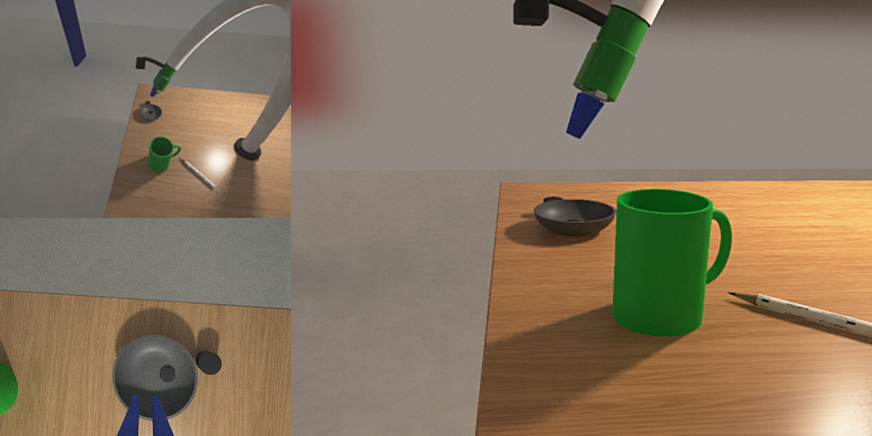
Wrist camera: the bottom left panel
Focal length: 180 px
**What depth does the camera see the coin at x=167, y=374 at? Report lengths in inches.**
8.9 in

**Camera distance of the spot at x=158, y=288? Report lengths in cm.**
111.3 cm

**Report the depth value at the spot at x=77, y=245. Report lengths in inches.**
46.5 in

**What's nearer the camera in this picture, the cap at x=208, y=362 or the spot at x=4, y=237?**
the cap at x=208, y=362

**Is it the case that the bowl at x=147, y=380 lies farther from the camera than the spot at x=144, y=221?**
nope

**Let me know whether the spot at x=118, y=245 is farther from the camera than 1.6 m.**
nope

